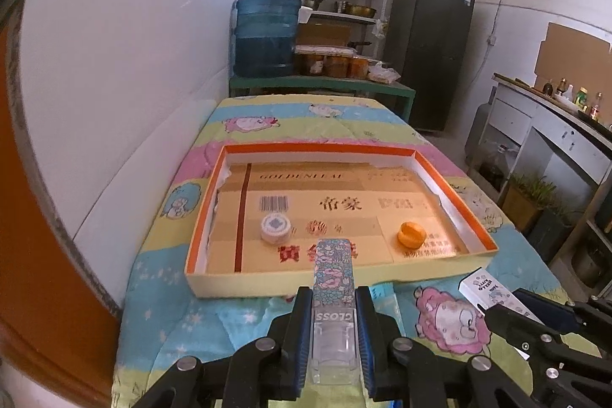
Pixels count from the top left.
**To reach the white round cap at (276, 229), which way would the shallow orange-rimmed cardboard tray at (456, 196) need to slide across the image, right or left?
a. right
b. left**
b.

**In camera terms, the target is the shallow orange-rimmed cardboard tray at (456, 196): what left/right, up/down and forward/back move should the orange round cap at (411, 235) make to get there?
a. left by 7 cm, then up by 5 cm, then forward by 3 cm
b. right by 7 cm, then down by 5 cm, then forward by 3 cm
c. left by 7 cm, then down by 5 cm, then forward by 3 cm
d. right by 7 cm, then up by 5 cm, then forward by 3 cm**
d.

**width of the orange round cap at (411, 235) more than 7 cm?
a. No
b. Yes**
a.

